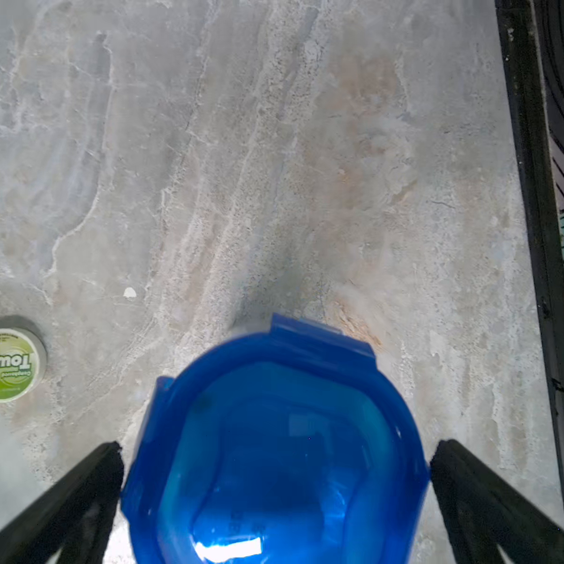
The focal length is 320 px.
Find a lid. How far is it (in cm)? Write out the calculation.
Position in the image: (279, 468)
Edges: (141, 439), (419, 439)
Size in pixels = 419 - 141 = 278 px
Real size ≈ 8.6 cm
Distance from the camera = focal length · real size / size in pixels = 320 · 8.6 / 278 = 9.9 cm
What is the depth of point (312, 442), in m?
0.10
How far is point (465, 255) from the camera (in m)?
0.26
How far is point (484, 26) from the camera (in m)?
0.27
